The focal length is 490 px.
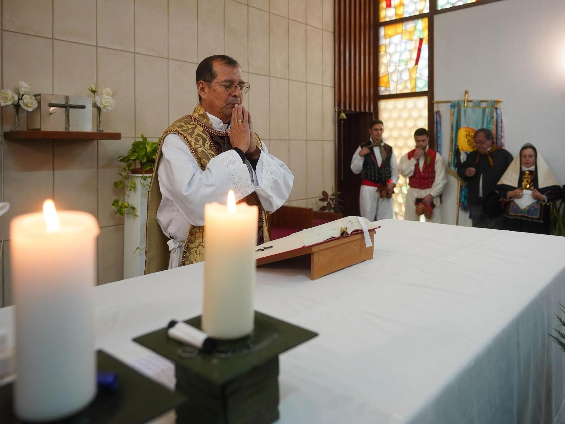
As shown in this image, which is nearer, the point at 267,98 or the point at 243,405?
the point at 243,405

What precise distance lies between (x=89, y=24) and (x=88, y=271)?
4.19 m

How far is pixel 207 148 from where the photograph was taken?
2.31 m

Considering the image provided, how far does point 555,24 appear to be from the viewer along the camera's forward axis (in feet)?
18.9

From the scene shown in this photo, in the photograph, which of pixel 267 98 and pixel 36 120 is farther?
pixel 267 98

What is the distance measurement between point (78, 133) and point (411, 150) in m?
4.53

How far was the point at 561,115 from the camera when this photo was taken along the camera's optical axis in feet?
18.9

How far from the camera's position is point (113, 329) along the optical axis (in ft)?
3.46

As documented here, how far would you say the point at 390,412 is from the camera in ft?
2.40

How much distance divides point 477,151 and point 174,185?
5.11 m

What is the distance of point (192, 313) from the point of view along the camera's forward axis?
3.83ft

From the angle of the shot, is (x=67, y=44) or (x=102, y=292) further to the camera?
(x=67, y=44)

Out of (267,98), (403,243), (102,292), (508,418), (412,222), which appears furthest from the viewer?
(267,98)

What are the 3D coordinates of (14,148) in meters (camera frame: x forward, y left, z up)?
(3.68, 1.99, 0.47)

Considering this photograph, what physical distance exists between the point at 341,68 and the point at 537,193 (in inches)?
120

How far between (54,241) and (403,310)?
913mm

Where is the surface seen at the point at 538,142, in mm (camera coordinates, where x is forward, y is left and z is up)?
(5954, -3137, 859)

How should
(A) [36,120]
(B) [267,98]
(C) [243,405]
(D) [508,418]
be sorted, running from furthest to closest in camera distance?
(B) [267,98] → (A) [36,120] → (D) [508,418] → (C) [243,405]

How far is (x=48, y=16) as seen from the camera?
384 centimetres

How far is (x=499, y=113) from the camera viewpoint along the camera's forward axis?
6212 millimetres

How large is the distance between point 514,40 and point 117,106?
484cm

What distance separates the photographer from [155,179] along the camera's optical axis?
2311 millimetres

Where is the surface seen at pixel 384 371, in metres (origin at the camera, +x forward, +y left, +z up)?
(0.86, -0.18, -0.28)
